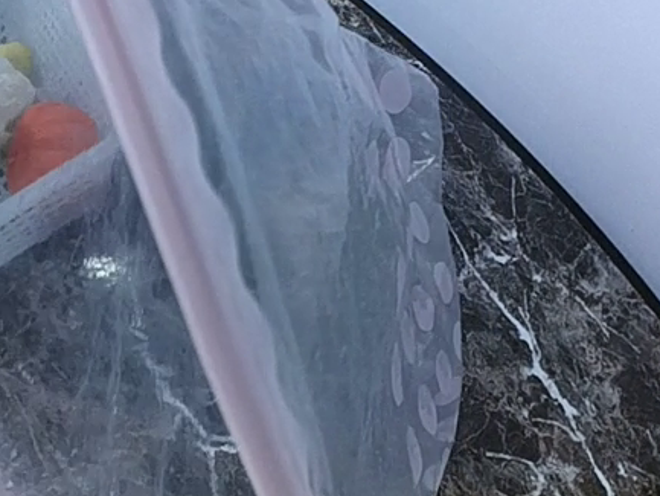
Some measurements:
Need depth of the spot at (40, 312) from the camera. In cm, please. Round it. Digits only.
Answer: 33
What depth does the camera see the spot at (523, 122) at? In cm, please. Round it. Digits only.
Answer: 49
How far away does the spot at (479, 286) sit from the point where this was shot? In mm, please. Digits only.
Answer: 405
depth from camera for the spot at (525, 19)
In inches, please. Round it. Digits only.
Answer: 17
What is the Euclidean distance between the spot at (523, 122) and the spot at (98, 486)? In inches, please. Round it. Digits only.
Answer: 19
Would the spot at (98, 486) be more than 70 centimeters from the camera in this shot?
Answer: no
